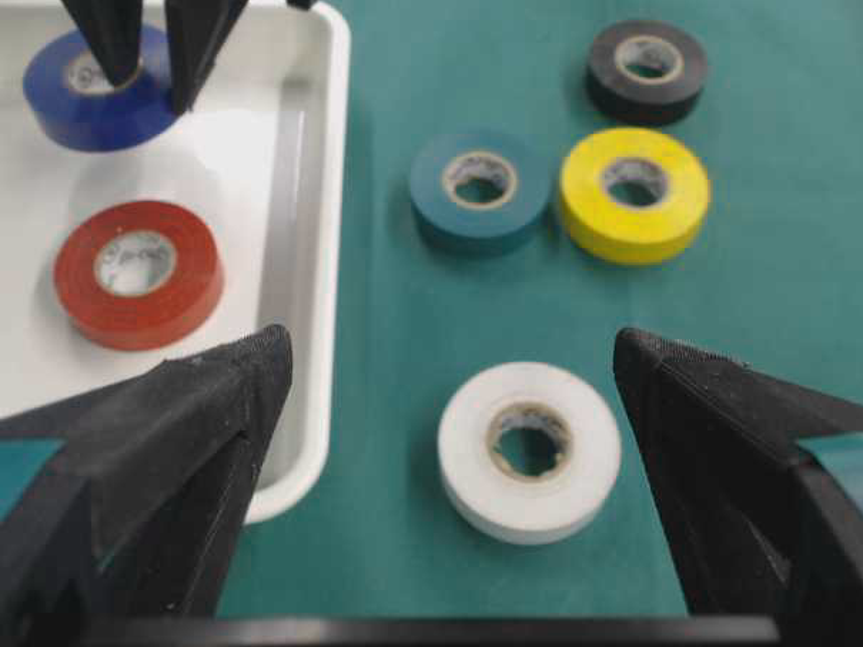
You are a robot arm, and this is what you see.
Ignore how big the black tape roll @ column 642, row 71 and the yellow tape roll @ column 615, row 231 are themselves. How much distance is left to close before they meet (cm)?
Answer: ~2.1 cm
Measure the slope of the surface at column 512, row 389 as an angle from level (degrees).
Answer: ~1 degree
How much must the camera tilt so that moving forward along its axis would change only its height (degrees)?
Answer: ~32 degrees
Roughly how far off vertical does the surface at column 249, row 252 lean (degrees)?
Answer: ~89 degrees
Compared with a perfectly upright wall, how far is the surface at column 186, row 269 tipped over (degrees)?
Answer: ~82 degrees
